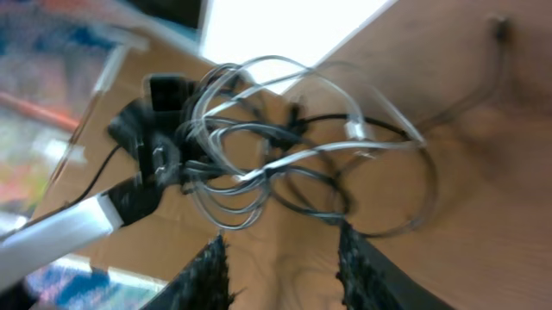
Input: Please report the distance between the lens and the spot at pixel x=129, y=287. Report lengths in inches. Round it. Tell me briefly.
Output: From the viewpoint of this photo, the spot at pixel x=129, y=287 is 36 in away.
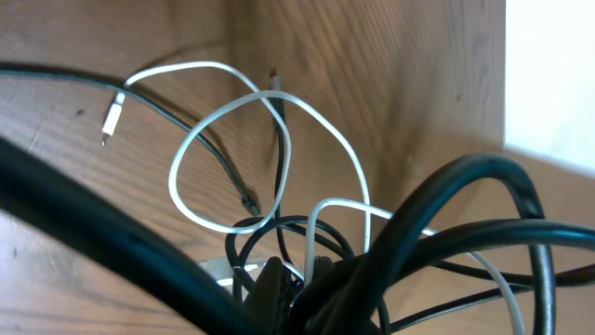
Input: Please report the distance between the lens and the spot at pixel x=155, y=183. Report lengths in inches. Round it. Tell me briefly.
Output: From the viewpoint of this photo, the spot at pixel x=155, y=183 is 9 in away.
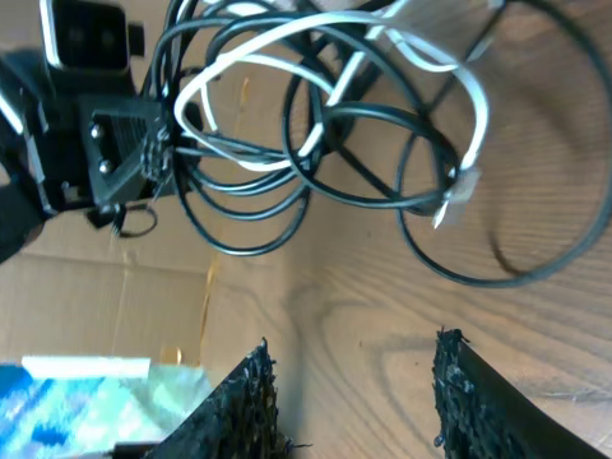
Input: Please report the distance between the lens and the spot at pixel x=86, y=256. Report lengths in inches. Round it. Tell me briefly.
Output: From the viewpoint of this photo, the spot at pixel x=86, y=256 is 35 in away.
